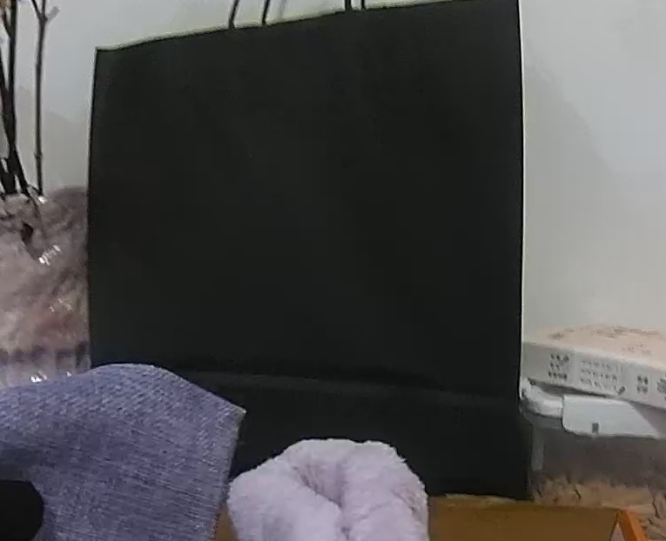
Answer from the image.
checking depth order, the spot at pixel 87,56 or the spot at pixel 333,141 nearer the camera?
spot at pixel 333,141
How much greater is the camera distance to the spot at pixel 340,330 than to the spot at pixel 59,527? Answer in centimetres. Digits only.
14.5
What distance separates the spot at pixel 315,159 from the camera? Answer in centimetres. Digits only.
33.0
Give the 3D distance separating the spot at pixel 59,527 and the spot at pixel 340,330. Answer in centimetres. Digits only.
18.1
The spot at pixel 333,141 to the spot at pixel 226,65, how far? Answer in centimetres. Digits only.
7.8
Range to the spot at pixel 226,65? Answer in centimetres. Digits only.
34.3
